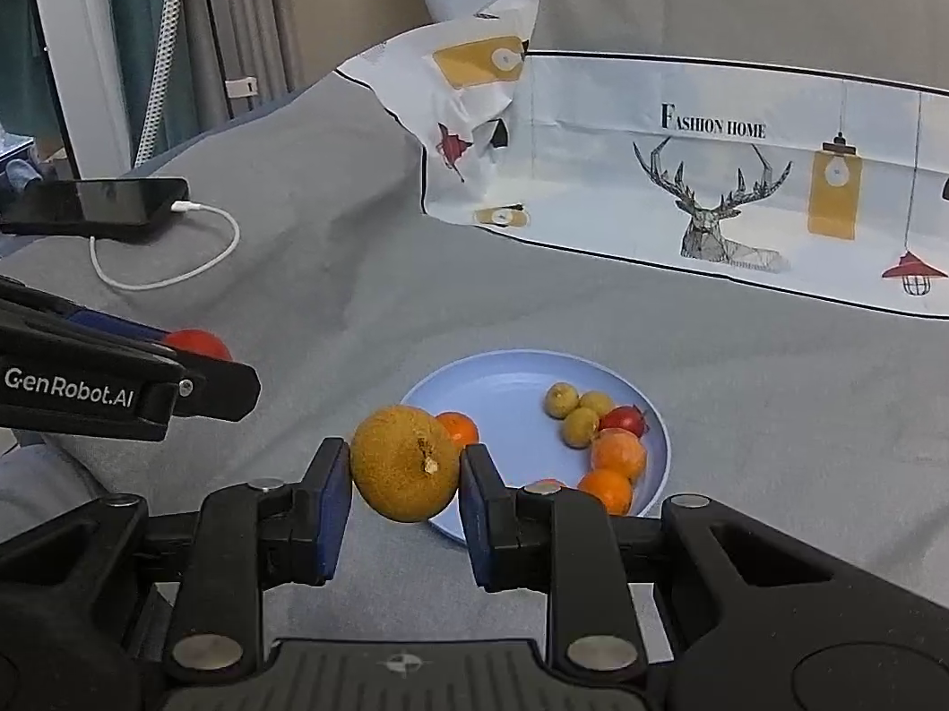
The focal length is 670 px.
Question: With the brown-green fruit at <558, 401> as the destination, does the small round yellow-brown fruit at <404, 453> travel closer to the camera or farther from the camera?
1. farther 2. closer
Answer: 1

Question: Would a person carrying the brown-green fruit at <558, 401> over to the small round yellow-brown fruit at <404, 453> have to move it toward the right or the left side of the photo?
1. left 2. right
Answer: 1

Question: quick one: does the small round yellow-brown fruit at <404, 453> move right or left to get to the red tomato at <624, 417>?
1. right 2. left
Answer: 1

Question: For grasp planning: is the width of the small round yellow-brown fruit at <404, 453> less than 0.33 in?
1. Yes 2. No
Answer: 2

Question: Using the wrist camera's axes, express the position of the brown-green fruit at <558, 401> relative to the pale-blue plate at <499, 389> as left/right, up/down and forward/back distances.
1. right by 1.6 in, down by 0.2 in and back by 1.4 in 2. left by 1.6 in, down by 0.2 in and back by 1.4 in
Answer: 1

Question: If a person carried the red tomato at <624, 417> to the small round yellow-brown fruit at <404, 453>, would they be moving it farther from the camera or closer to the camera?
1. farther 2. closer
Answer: 2

